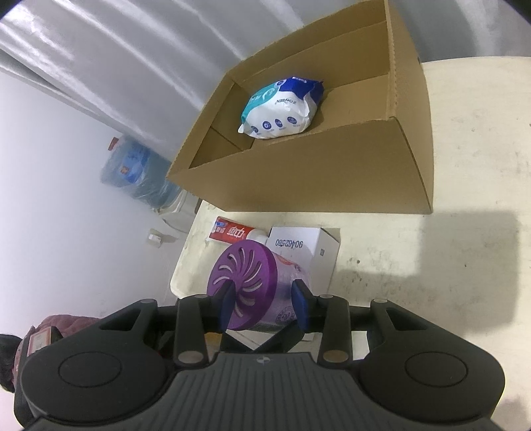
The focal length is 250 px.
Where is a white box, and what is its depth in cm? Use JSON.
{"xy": [305, 252], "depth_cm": 19.2}
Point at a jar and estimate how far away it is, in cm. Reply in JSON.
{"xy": [246, 285], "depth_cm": 13.3}
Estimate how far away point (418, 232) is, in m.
0.162
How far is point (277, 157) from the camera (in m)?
0.172
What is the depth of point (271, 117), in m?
0.308
